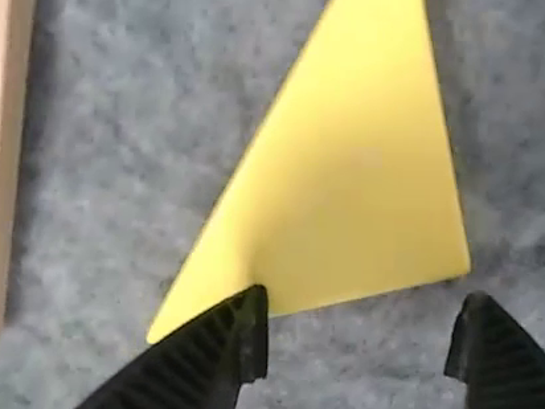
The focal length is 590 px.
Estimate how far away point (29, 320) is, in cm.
13.5
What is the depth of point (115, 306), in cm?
13.3
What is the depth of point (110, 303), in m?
0.133
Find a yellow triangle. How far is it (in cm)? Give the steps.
Position in the image: (337, 209)
Edge pixels: (268, 113), (460, 220)
Span in pixels = sqrt((460 - 268)^2 + (220 - 113)^2) = 220 px
Physical span ≈ 4.2 cm
Depth = focal length * physical span / span in pixels = 590 * 4.2 / 220 = 11.3 cm
